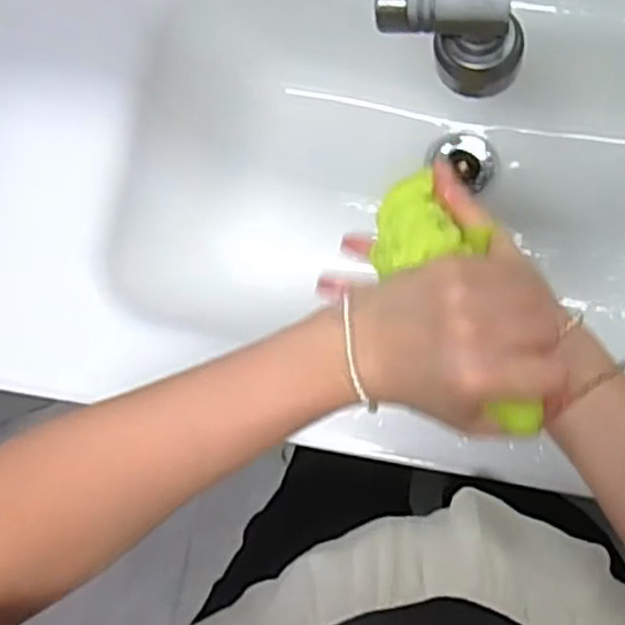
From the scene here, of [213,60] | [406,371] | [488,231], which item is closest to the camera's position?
[406,371]

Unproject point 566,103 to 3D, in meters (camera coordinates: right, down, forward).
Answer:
(0.234, -0.192, 0.650)

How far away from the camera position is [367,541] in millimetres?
479

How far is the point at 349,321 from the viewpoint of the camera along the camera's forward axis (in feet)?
1.206

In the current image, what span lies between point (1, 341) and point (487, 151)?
1.522 ft

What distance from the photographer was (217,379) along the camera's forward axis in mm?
368

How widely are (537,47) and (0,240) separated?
1.636ft

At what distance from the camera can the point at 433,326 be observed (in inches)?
12.87

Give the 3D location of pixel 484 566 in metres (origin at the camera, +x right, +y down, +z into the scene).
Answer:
(0.097, 0.141, 0.423)

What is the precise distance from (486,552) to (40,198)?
479 millimetres

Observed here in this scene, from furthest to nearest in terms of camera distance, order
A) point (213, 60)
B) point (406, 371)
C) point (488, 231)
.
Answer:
point (213, 60) > point (488, 231) > point (406, 371)

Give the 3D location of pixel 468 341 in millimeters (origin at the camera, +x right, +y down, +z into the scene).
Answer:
(66, 12, 314)

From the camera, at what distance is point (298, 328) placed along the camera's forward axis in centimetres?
37.5

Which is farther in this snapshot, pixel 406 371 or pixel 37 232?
pixel 37 232

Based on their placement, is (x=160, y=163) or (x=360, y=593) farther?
(x=160, y=163)

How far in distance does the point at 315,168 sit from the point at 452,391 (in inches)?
17.29

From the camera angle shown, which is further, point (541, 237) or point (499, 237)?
point (541, 237)

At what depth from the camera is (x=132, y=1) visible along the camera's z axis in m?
0.656

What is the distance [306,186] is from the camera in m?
0.726

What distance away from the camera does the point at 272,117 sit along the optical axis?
69.4cm

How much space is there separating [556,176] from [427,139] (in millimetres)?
130

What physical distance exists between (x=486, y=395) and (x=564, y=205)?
41.1 centimetres

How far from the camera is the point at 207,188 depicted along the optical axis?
698mm
